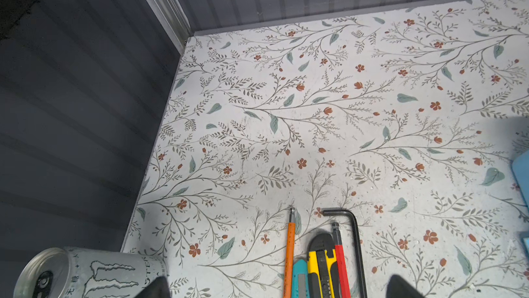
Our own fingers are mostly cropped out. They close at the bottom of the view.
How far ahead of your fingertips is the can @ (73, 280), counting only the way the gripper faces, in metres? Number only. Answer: 0.075
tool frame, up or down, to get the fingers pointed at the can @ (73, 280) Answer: down
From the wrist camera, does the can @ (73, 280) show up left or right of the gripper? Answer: left
